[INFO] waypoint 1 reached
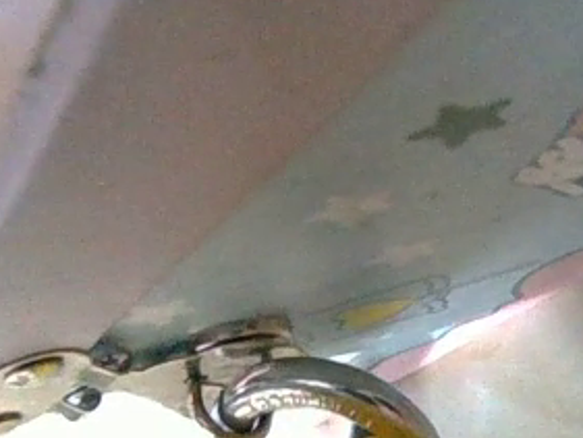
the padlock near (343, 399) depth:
9.0 centimetres.
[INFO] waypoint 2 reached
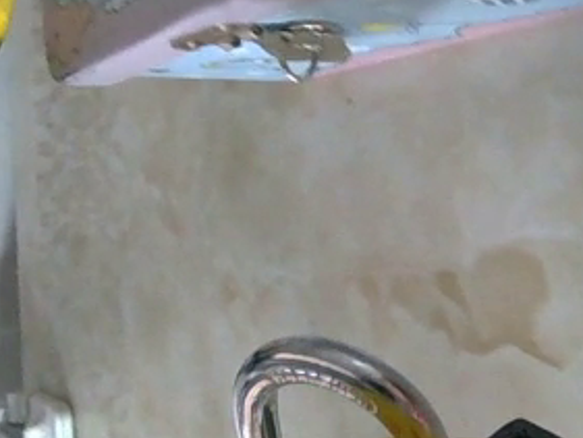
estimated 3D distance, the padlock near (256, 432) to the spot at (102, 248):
35.9 centimetres.
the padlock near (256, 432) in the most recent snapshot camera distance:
11.3 centimetres.
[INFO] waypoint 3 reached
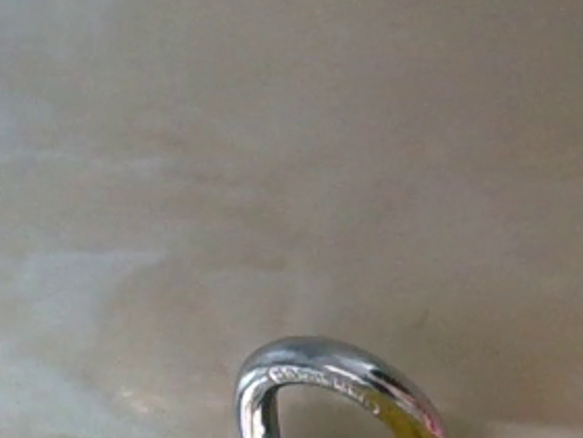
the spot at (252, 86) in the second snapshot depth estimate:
29.5 centimetres.
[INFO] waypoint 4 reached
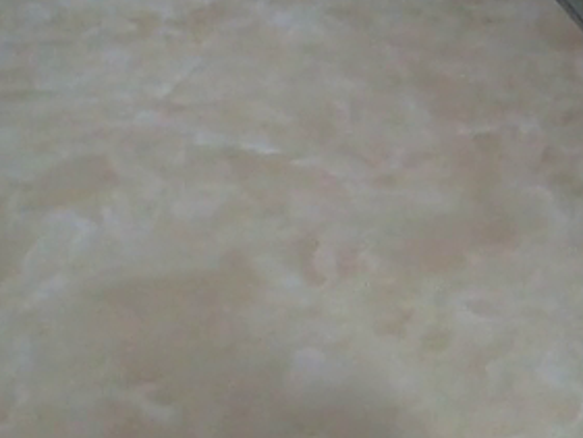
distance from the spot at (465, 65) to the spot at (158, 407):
21.7 centimetres.
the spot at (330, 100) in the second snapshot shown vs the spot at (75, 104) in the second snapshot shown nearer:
The spot at (330, 100) in the second snapshot shown.
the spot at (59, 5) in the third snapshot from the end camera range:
22.4 centimetres.
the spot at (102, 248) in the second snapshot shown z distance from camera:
45.9 centimetres.
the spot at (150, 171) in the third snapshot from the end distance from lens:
39.0 centimetres.
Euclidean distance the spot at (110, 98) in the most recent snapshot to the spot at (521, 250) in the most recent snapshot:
18.3 centimetres.
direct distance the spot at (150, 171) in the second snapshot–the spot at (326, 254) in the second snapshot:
15.5 centimetres.
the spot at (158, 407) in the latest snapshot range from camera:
25.7 centimetres.
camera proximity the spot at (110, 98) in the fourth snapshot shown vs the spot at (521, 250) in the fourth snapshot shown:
The spot at (521, 250) in the fourth snapshot shown.
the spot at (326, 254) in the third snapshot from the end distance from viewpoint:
25.8 centimetres.
